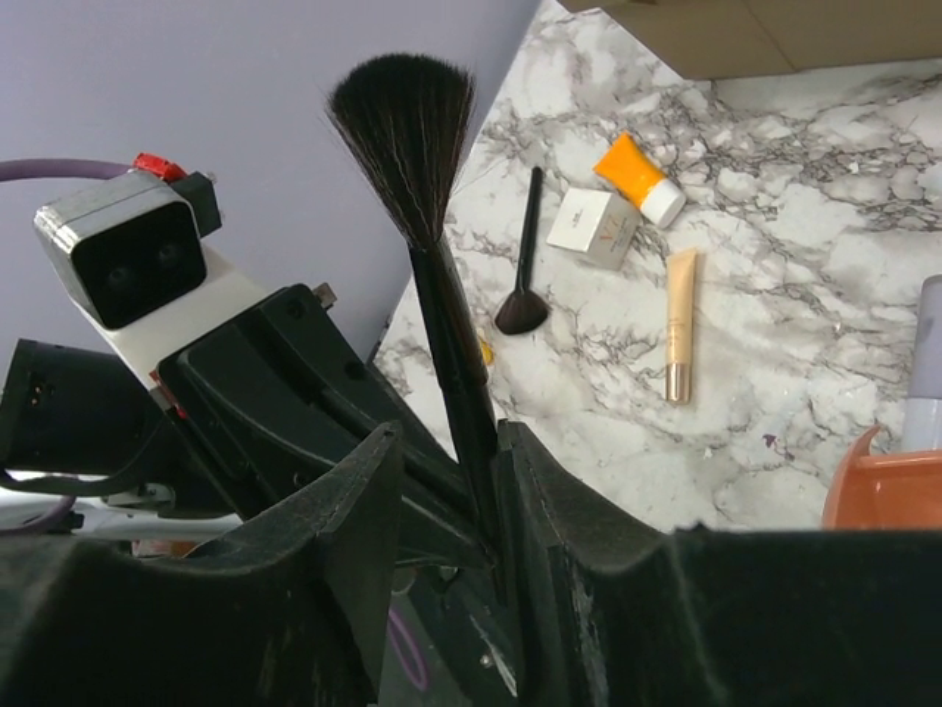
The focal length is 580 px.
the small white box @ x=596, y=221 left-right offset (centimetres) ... 11.2 right
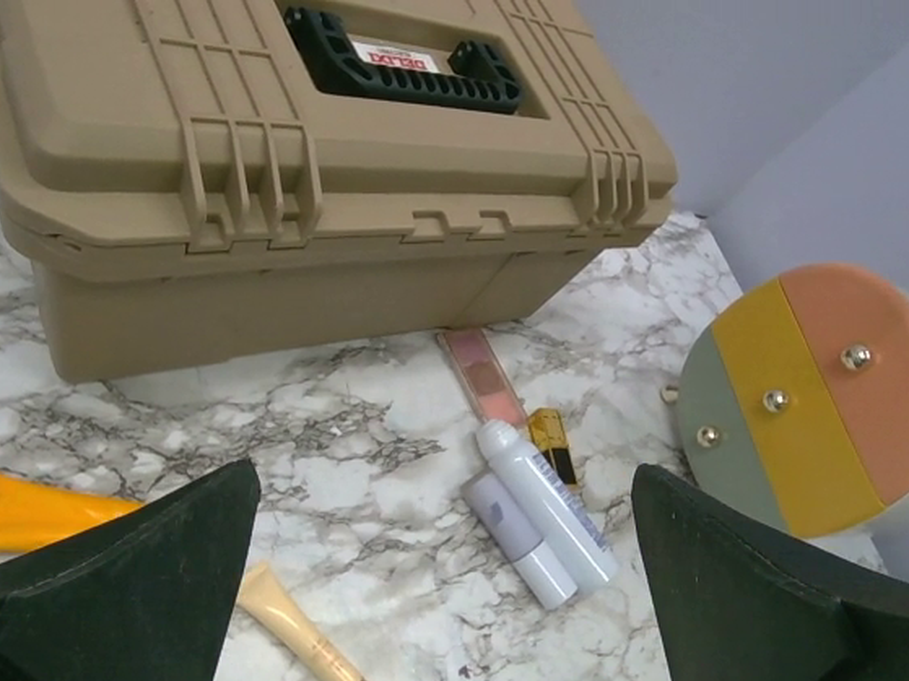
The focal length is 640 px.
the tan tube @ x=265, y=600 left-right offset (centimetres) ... 12.0 left
